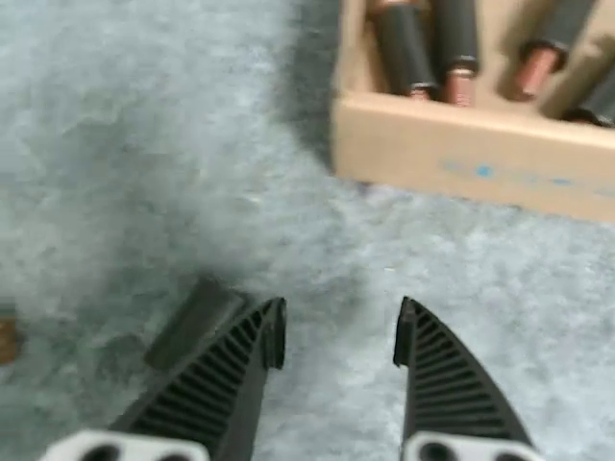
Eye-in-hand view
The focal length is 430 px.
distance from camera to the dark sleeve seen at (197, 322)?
That's 13.9 centimetres.
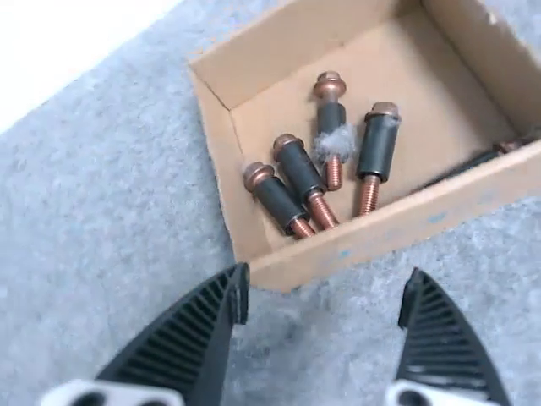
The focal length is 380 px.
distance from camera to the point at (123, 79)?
That's 35.0 centimetres.
